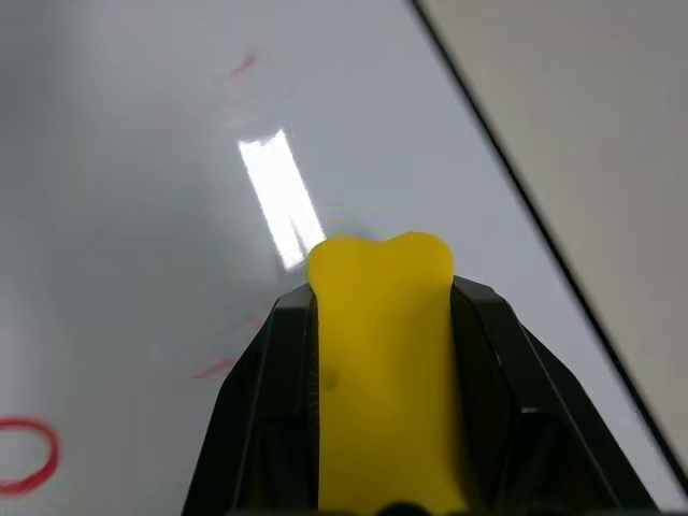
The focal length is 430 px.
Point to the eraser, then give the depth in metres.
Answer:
(385, 366), 0.083 metres

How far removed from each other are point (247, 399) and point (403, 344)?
0.111 feet

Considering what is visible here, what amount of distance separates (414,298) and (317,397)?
0.03 m

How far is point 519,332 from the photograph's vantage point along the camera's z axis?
0.07 metres

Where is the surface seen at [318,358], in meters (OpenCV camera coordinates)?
(-0.004, 0.020, 0.082)

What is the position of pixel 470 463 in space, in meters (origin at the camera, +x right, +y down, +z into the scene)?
(0.023, 0.036, 0.074)

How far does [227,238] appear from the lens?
12.7cm

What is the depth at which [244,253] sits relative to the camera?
0.13m

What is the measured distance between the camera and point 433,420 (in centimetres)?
7.8

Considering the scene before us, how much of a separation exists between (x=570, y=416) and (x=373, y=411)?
1.30 inches

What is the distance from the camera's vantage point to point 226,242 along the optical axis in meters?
0.13

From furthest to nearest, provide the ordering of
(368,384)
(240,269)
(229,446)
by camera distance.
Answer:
(240,269) → (368,384) → (229,446)

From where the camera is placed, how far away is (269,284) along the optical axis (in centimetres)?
12.6

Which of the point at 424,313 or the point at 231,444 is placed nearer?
the point at 231,444

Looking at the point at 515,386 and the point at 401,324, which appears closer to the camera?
the point at 515,386

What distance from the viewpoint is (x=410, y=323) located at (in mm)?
86

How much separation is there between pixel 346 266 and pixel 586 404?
50mm

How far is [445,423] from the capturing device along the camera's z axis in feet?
0.26
